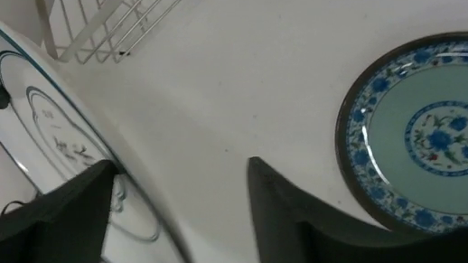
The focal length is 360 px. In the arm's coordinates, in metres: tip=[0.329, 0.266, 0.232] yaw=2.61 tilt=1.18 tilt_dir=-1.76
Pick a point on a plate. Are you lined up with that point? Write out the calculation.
Plate: pixel (409, 125)
Where the gripper would land if lowered straight down: (340, 173)
Error right in the picture ≈ 0.057 m
Error up in the picture ≈ 0.033 m
Picture right, in the arm's axes = (cos(yaw), sin(yaw)) = (cos(2.61), sin(2.61)) = (-0.862, 0.507)
Picture up, in the arm's axes = (-sin(yaw), cos(yaw)) = (-0.507, -0.862)
Move = error right · picture right + error up · picture up = 0.057 · (-0.862, 0.507) + 0.033 · (-0.507, -0.862) = (-0.066, 0.000) m
New position = tip + move = (0.329, 0.266) + (-0.066, 0.000) = (0.263, 0.266) m
Distance to move = √((-0.066)² + 0.000²) = 0.066 m
Lined up (within 0.02 m)? 0.066 ≥ 0.02, so no
